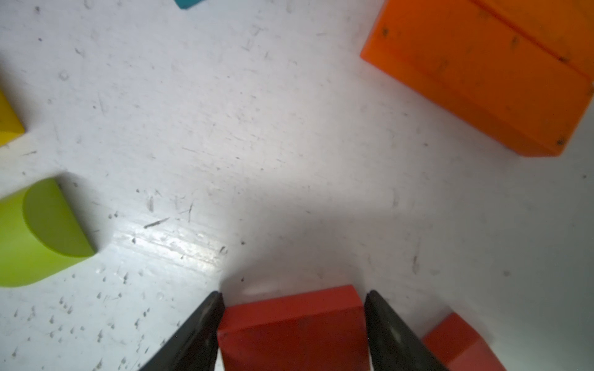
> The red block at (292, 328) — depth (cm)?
approximately 8.2 centimeters
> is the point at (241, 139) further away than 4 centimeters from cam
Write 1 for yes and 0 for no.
1
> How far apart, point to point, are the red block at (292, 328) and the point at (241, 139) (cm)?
approximately 7.5 centimeters
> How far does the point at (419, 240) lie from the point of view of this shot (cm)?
approximately 9.9 centimeters
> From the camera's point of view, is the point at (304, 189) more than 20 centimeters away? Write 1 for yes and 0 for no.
0
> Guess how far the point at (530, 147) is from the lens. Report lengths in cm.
approximately 8.8 centimeters
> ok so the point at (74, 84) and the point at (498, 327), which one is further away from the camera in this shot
the point at (498, 327)
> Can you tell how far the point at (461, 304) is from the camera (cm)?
approximately 10.4 centimeters
